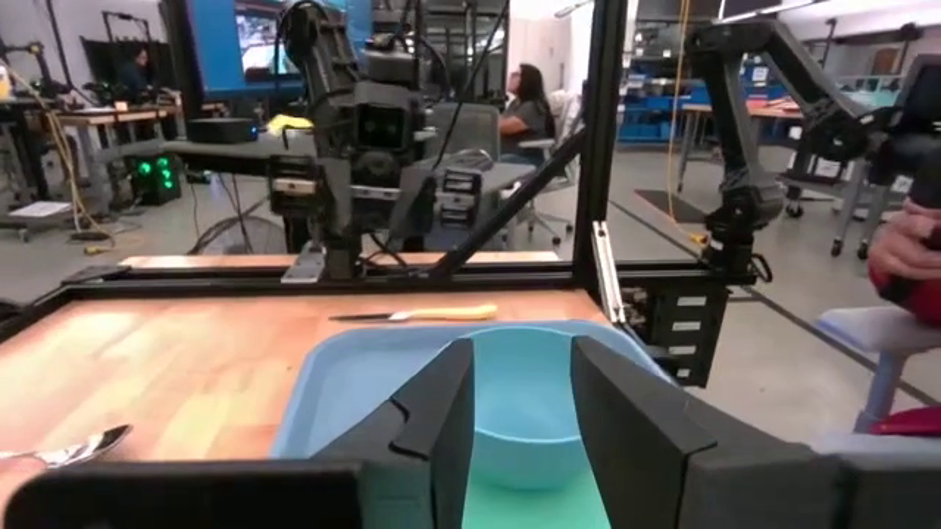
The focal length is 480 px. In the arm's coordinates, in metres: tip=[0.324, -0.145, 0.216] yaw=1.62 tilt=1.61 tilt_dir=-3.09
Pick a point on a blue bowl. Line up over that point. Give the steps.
Blue bowl: at (527, 457)
Going straight down, the gripper lands: below the image
Offset right in the image: about 0.030 m
Offset up in the image: about 0.148 m
Image right, in the arm's axes = (cos(yaw), sin(yaw)) = (cos(1.62), sin(1.62)) = (-0.049, 0.999)
Image up, in the arm's axes = (-sin(yaw), cos(yaw)) = (-0.999, -0.049)
Move = offset right * image right + offset up * image up = 0.030 * (-0.049, 0.999) + 0.148 * (-0.999, -0.049) = (-0.149, 0.023) m
Target = tip + move = (0.324, -0.145) + (-0.149, 0.023) = (0.175, -0.122) m
Distance to move = sqrt((-0.149)^2 + 0.023^2) = 0.151 m
Lined up to begin with (within 0.02 m)? 0.151 >= 0.02, so no
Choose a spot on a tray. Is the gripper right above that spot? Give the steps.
Tray: at (363, 362)
Going straight down, the gripper lands: below the image
Offset right in the image: about -0.120 m
Offset up in the image: about 0.368 m
Image right, in the arm's axes = (cos(yaw), sin(yaw)) = (cos(1.62), sin(1.62)) = (-0.049, 0.999)
Image up, in the arm's axes = (-sin(yaw), cos(yaw)) = (-0.999, -0.049)
Move = offset right * image right + offset up * image up = -0.120 * (-0.049, 0.999) + 0.368 * (-0.999, -0.049) = (-0.362, -0.138) m
Target = tip + move = (0.324, -0.145) + (-0.362, -0.138) = (-0.038, -0.283) m
Distance to move = sqrt((-0.362)^2 + (-0.138)^2) = 0.387 m
Lined up (within 0.02 m)? 0.387 >= 0.02, so no
